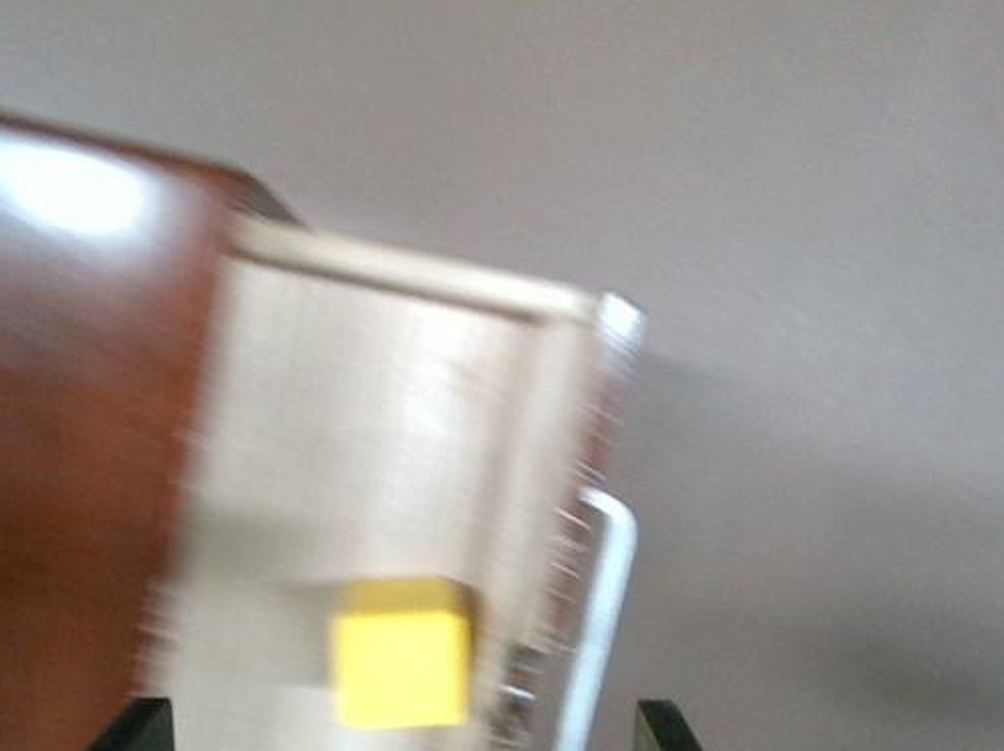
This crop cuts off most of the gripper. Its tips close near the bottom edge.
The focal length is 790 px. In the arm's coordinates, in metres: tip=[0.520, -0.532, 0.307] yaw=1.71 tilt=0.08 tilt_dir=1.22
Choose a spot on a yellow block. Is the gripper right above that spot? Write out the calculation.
Yellow block: pixel (398, 628)
Where the gripper would land: (401, 544)
Error right in the image ≈ -0.002 m
Error up in the image ≈ -0.025 m
Image right, in the arm's axes = (cos(yaw), sin(yaw)) = (cos(1.71), sin(1.71)) = (-0.139, 0.990)
Image up, in the arm's axes = (-sin(yaw), cos(yaw)) = (-0.990, -0.139)
Move = error right × image right + error up × image up = -0.002 × (-0.139, 0.990) + (-0.025) × (-0.990, -0.139) = (0.025, 0.001) m
Target = tip + move = (0.520, -0.532) + (0.025, 0.001) = (0.545, -0.531) m
Distance to move = √(0.025² + 0.001²) = 0.025 m
Lined up (within 0.02 m)? 0.025 ≥ 0.02, so no
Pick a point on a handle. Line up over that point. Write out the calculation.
Handle: pixel (619, 535)
Where the gripper would land: (401, 544)
Error right in the image ≈ 0.136 m
Error up in the image ≈ -0.038 m
Image right, in the arm's axes = (cos(yaw), sin(yaw)) = (cos(1.71), sin(1.71)) = (-0.139, 0.990)
Image up, in the arm's axes = (-sin(yaw), cos(yaw)) = (-0.990, -0.139)
Move = error right × image right + error up × image up = 0.136 × (-0.139, 0.990) + (-0.038) × (-0.990, -0.139) = (0.019, 0.140) m
Target = tip + move = (0.520, -0.532) + (0.019, 0.140) = (0.539, -0.392) m
Distance to move = √(0.019² + 0.140²) = 0.141 m
Lined up to begin with (within 0.02 m)? 0.141 ≥ 0.02, so no
